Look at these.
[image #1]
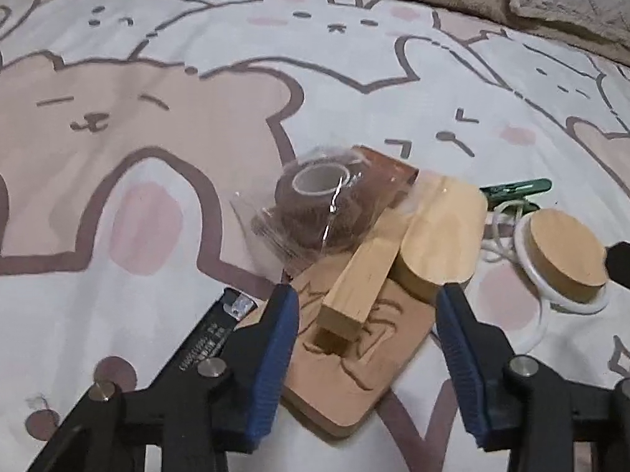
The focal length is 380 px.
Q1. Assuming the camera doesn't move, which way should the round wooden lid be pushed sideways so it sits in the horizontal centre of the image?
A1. left

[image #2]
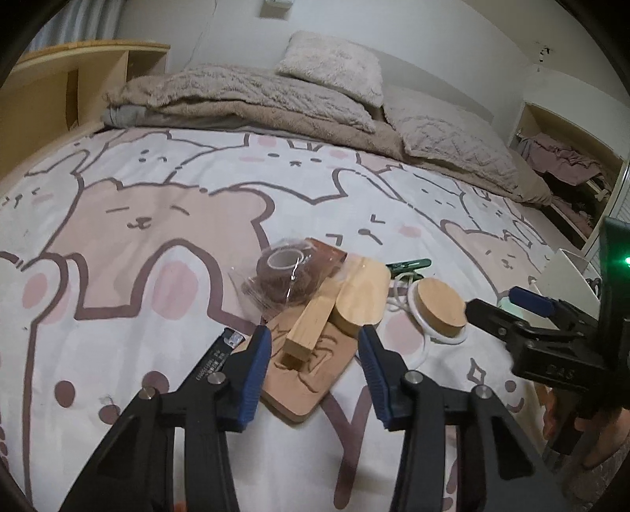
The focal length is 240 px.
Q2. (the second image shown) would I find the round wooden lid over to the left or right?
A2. right

